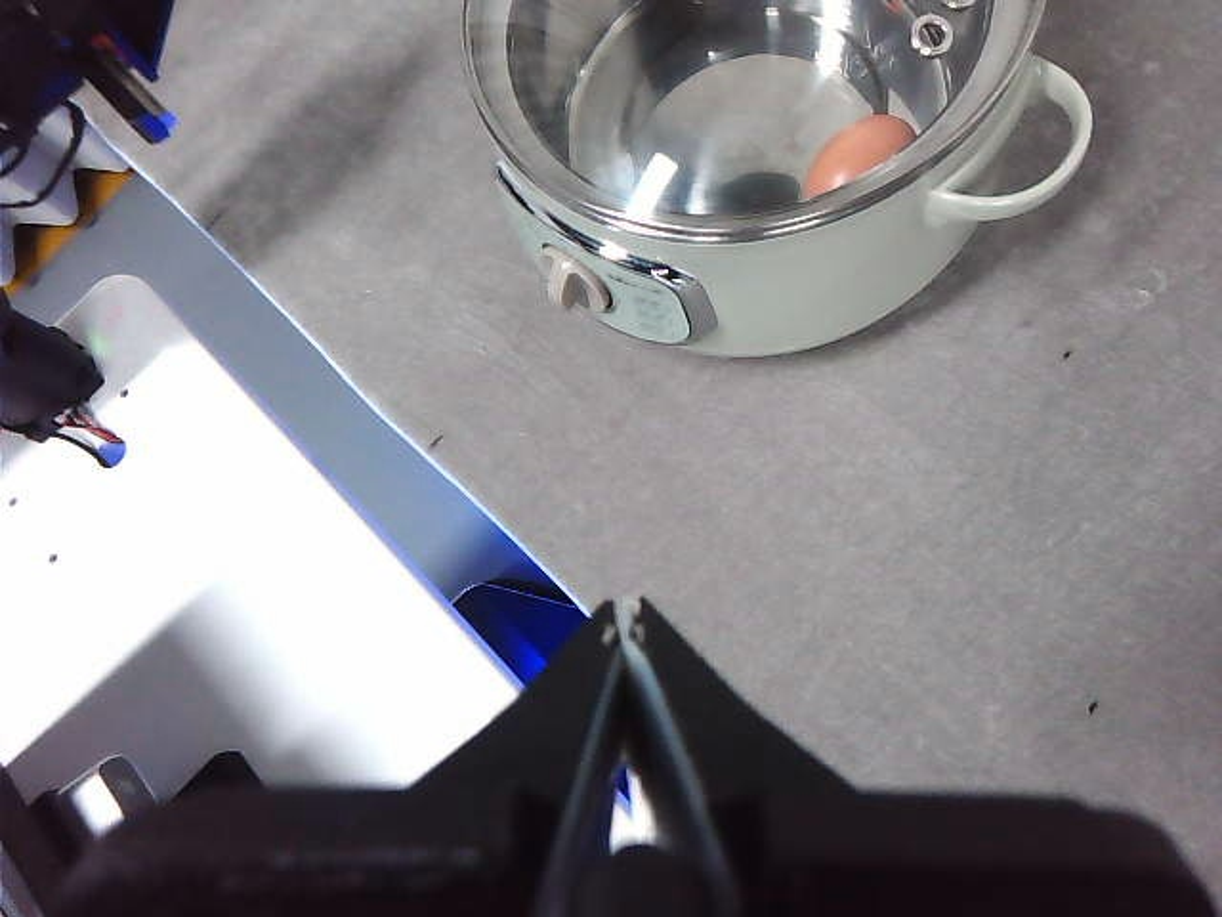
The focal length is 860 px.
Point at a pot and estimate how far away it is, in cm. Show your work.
Position in the image: (764, 270)
Edges: (497, 178), (1070, 178)
Span in the image = 1070 - 497 = 573 px
True span ≈ 22.2 cm
Distance = focal length × true span / span in the image = 860 × 22.2 / 573 = 33.3 cm
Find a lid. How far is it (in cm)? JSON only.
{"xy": [753, 77], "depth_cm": 46.1}
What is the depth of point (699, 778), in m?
0.081
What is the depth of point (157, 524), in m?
0.478
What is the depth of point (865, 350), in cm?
44.1
